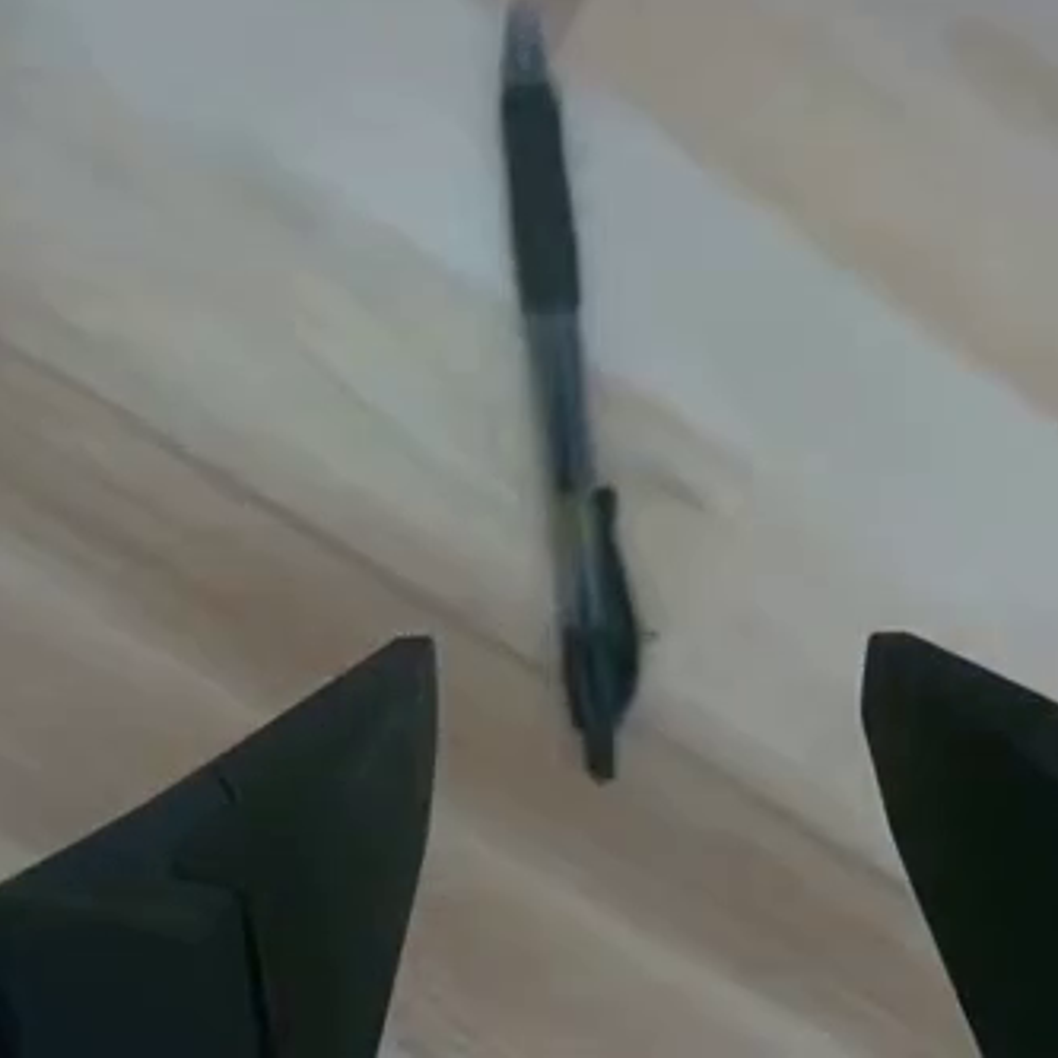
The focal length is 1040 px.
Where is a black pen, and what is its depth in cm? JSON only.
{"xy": [557, 332], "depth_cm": 19.9}
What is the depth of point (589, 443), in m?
0.201
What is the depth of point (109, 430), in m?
0.190
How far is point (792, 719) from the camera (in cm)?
20.8
